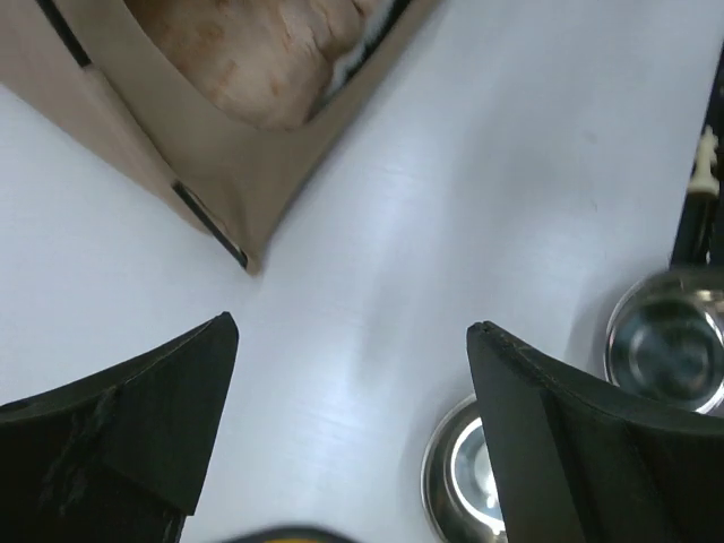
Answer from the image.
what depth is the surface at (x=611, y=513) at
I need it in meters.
Around 0.066 meters.
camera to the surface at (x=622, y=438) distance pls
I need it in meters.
About 0.060 meters.
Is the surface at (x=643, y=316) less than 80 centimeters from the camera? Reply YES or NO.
YES
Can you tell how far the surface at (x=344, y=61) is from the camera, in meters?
Roughly 0.372 meters.
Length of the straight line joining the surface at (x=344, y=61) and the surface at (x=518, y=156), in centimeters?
Estimated: 17.0 centimeters.
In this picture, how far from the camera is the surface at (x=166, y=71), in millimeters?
About 238 millimeters.
